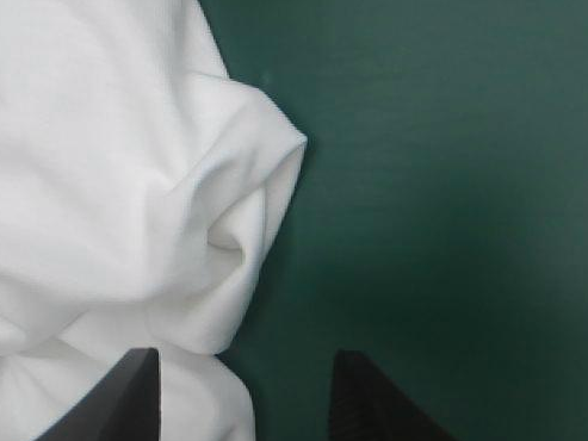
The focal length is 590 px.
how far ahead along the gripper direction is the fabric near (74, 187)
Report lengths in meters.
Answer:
Estimated 0.067 meters.
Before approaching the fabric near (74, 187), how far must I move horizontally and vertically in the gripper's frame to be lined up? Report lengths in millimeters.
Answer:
Go 50 millimeters to the left and 25 millimeters up.
